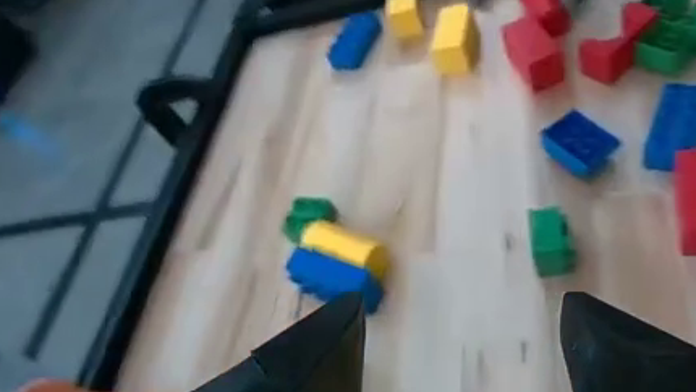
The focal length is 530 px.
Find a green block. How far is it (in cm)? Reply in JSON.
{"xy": [554, 255], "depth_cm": 31.6}
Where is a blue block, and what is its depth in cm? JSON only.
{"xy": [680, 117], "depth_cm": 34.9}
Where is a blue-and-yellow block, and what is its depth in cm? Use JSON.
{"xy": [360, 33], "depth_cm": 53.4}
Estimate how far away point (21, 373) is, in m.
1.267
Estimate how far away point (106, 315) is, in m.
0.417
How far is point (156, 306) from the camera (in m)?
0.427
